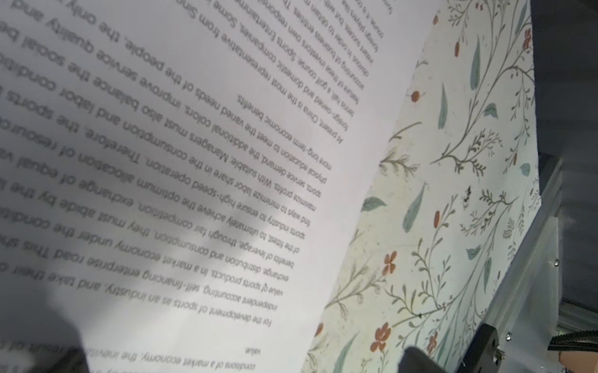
the spot at x=368, y=137 camera distance	167 millimeters
the spot at x=196, y=119 depth	101 millimeters
the spot at x=425, y=136 or the spot at x=244, y=280 in front	the spot at x=244, y=280
the spot at x=531, y=285 observed depth	426 millimeters
which farther the spot at x=219, y=214 vs the spot at x=593, y=29	the spot at x=593, y=29
